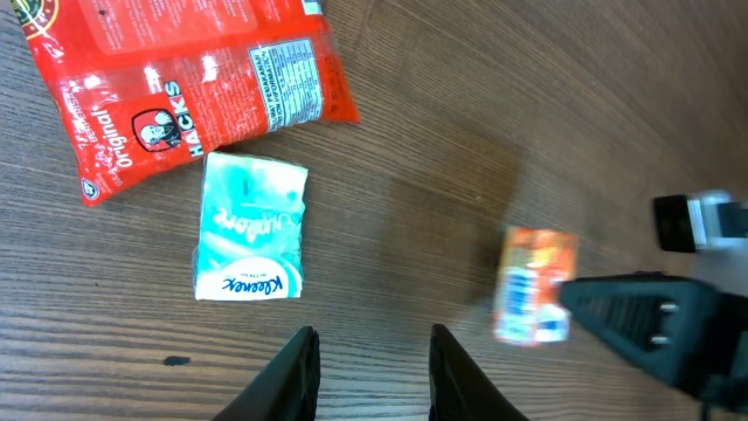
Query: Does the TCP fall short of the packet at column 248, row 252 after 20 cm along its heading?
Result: No.
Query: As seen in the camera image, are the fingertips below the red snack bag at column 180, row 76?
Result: Yes.
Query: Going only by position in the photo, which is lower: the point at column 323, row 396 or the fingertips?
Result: The point at column 323, row 396.
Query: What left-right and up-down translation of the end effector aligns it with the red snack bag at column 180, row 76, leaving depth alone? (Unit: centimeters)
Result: Left 8.2 cm / up 5.3 cm.
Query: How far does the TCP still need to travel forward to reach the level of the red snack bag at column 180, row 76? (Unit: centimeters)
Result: 9.8 cm.
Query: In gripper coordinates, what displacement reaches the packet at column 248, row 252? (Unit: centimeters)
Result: Left 6.2 cm / down 2.8 cm / forward 8.9 cm.
